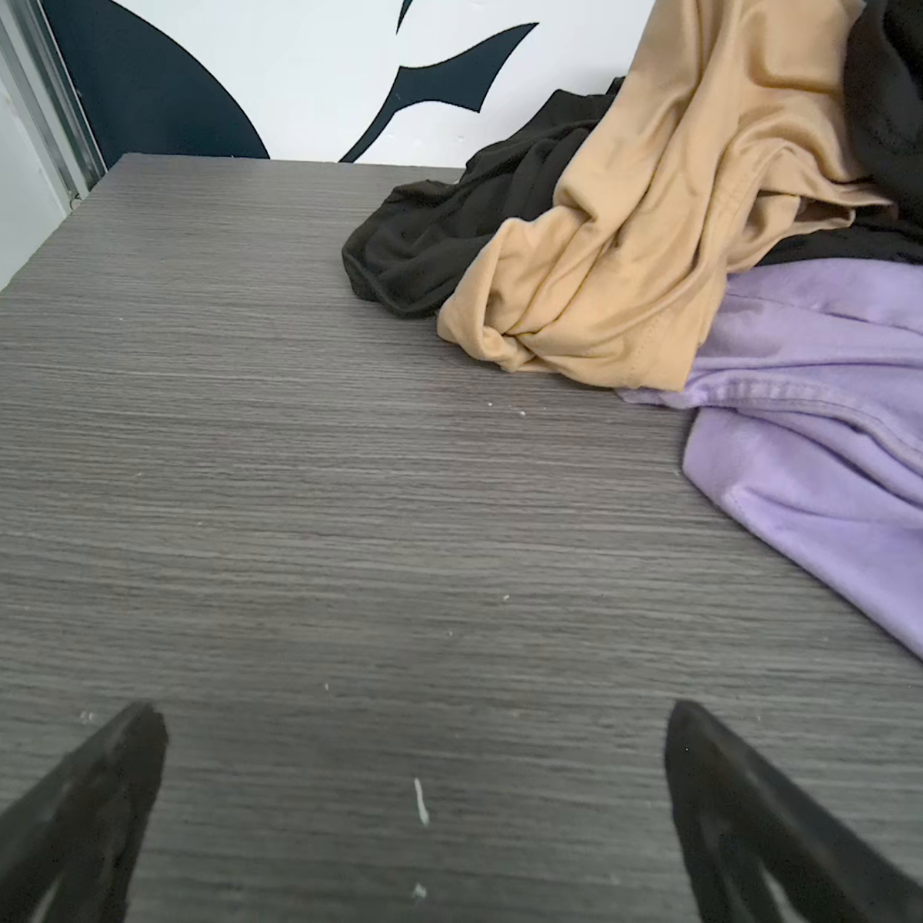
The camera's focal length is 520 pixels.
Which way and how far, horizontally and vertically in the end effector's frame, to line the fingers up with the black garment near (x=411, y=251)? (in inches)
Right: 0.3 inches and up: 1.9 inches
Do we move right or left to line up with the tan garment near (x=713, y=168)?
Right
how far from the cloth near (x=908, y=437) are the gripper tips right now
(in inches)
7.7 inches
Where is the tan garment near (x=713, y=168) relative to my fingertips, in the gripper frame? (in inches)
Right: 5.0 inches, up: 3.4 inches and forward: 6.6 inches
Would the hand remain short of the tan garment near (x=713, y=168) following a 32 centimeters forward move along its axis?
No
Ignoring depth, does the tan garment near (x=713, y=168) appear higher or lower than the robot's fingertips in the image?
Higher
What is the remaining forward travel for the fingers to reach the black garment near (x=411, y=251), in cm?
23.2 centimeters
